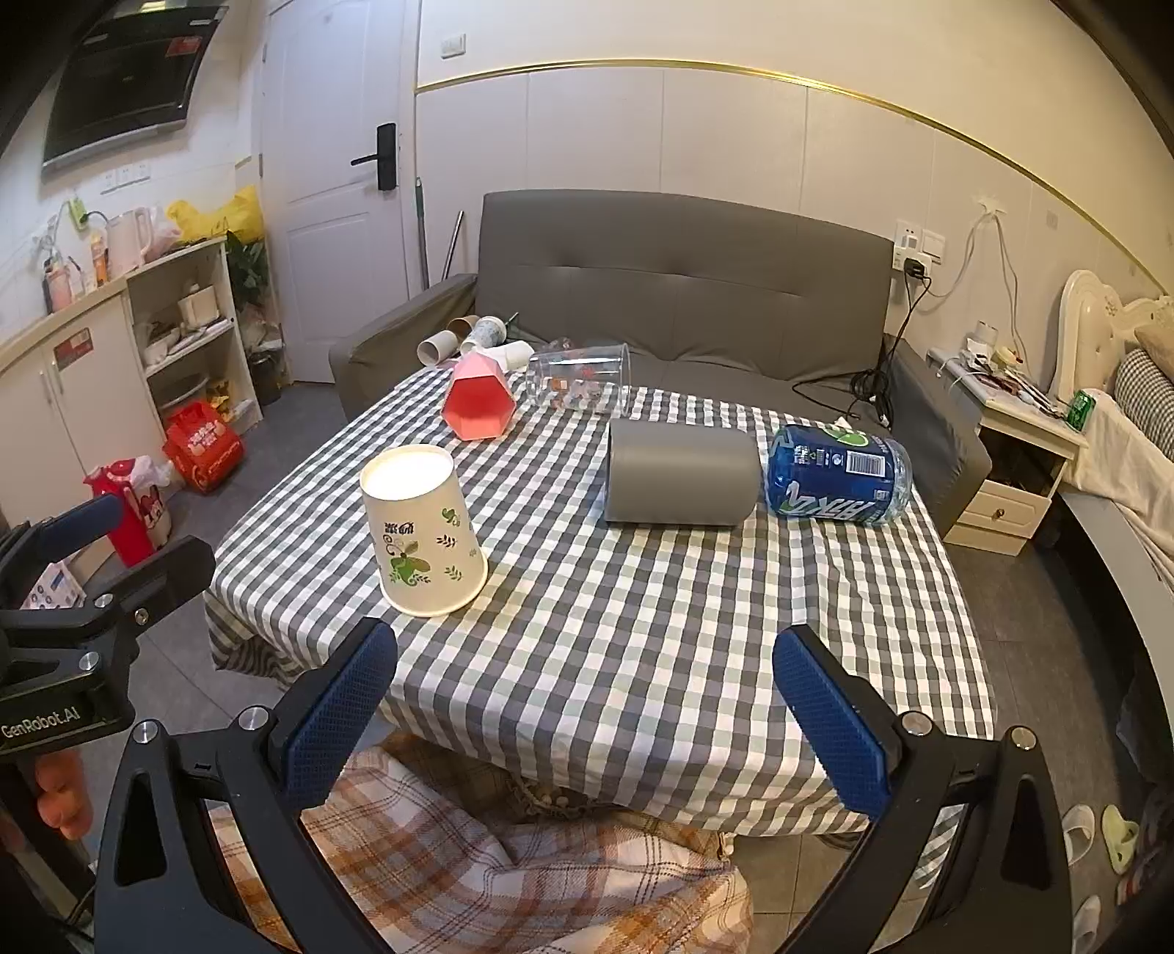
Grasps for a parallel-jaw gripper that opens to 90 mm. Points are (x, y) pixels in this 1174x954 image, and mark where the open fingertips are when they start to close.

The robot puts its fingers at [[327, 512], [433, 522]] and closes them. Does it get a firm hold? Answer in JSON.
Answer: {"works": false, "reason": "finger_hits_object"}

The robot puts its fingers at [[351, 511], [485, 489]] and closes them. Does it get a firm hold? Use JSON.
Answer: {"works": true}

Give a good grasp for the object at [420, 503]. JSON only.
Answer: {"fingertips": [[354, 536], [483, 503]]}

